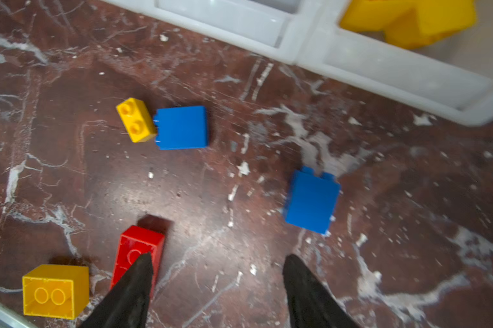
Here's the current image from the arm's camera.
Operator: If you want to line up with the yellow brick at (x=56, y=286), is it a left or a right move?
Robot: left
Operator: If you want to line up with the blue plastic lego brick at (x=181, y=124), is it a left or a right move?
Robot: left
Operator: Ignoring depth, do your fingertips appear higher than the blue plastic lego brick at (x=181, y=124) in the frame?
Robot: no
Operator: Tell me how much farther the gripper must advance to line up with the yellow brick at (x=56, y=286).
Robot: approx. 4.9 centimetres
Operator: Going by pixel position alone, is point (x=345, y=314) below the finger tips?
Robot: yes
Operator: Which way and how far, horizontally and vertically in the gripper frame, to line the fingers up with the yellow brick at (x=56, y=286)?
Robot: left by 13.7 centimetres, down by 10.0 centimetres
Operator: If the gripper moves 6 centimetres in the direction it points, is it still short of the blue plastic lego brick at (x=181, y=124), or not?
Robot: yes
